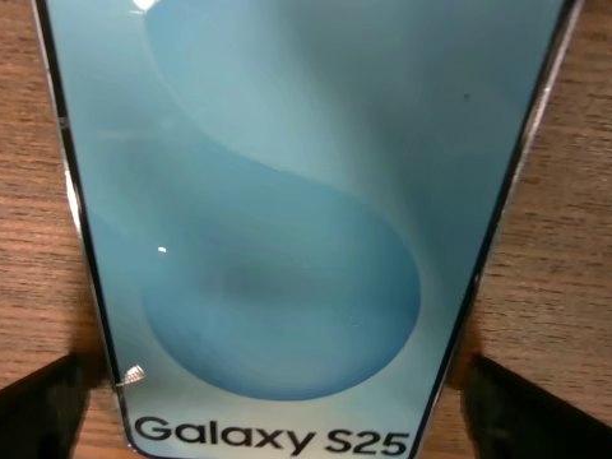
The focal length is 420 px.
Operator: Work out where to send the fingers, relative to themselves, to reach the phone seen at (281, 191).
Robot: Right: 0.1 cm, up: 4.7 cm, back: 0.3 cm
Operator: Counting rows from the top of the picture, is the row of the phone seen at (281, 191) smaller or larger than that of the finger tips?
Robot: Smaller
